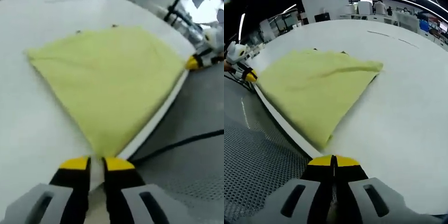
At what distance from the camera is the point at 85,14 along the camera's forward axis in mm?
285

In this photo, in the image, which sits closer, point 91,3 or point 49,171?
point 49,171

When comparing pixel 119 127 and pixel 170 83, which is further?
pixel 170 83

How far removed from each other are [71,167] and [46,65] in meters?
0.15

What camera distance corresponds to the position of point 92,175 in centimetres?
11.8

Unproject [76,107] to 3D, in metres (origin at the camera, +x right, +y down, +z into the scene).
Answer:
(-0.043, -0.006, 0.143)

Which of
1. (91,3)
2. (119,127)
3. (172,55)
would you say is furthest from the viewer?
(91,3)

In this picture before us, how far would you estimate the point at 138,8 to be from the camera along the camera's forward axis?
0.59 meters

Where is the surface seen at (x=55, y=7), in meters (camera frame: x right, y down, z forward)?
(-0.189, -0.381, 0.272)

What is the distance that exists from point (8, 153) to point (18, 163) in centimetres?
1.6

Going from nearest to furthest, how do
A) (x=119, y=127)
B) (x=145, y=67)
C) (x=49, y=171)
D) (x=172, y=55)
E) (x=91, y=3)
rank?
(x=49, y=171)
(x=119, y=127)
(x=145, y=67)
(x=172, y=55)
(x=91, y=3)

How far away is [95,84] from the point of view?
0.17 m

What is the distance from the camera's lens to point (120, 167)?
9.5 cm

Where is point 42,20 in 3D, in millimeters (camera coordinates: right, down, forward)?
(-175, -245, 211)

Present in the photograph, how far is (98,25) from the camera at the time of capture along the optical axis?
26.4 cm

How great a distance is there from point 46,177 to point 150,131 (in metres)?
0.15

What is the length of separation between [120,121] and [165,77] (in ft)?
0.56

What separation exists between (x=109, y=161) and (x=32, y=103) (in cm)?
11.4

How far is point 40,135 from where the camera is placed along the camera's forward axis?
0.12 m

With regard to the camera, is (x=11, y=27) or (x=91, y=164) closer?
(x=91, y=164)

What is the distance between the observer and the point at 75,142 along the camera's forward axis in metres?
0.13

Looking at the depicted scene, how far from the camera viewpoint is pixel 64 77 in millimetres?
154

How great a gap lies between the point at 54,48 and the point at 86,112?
13.5cm
